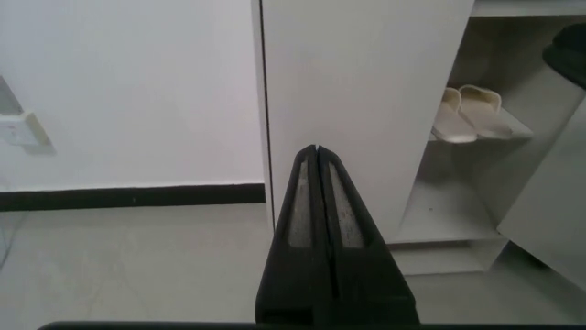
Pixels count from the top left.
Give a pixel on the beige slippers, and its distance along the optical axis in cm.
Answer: x=472, y=112, 54.2 cm
